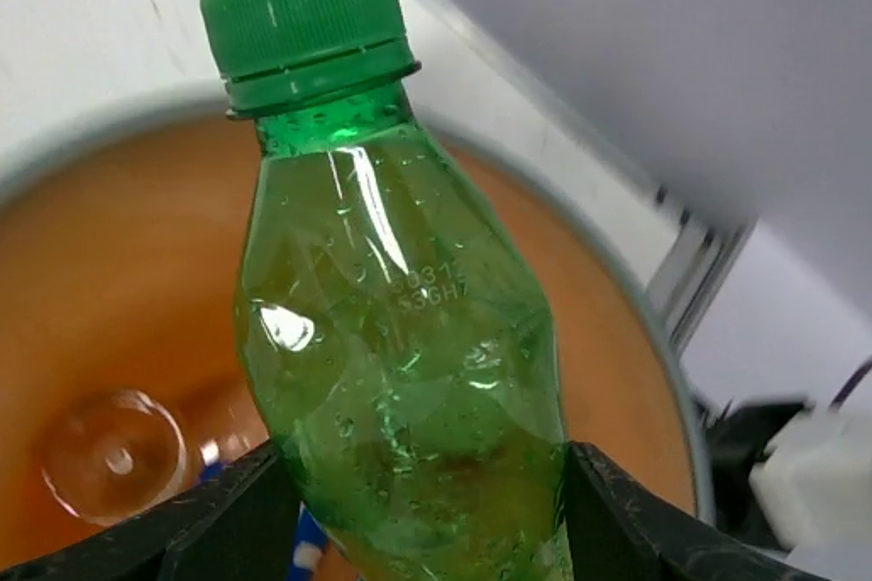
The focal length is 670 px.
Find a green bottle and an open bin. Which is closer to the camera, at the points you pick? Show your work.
Green bottle: at (400, 458), depth ≈ 11.0 cm
Open bin: at (29, 393), depth ≈ 23.3 cm
Comparison: 11.0 < 23.3
Answer: green bottle
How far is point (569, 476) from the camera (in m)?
0.14
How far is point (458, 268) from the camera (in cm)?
10.7
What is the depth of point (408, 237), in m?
0.10
